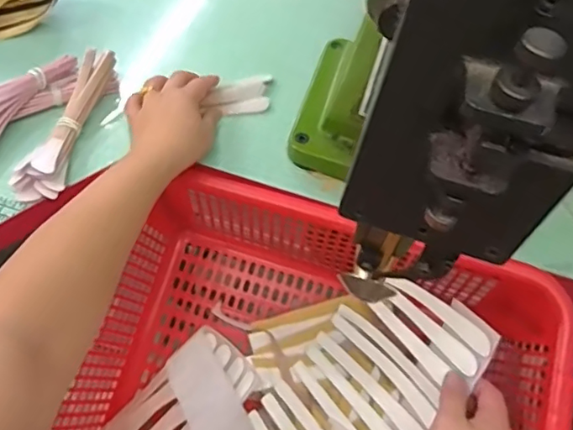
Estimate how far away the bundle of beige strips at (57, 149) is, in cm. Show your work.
Edges: (112, 52), (22, 202)
Actual size ≈ 17.4 cm
Size in the image = √((112 − 22)² + (202 − 52)²) = 175 px
Focal length ≈ 560 px
Depth = focal length × actual size / size in the image = 560 × 17.4 / 175 = 55.7 cm
